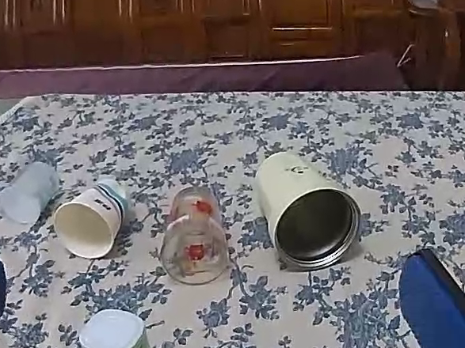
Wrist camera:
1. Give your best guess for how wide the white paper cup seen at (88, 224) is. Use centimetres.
9.0 cm.
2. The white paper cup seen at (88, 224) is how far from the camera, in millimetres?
512 mm.
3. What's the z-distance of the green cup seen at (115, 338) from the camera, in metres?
0.332 m.
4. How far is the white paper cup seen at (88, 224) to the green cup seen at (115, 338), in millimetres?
196 mm.
